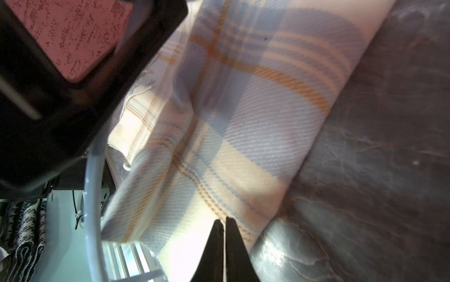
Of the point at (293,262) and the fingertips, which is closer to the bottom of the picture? the point at (293,262)
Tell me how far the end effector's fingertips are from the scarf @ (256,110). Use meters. 0.076 m
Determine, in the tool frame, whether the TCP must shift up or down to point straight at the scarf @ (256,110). up
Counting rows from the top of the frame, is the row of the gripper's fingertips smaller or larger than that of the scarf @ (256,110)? larger
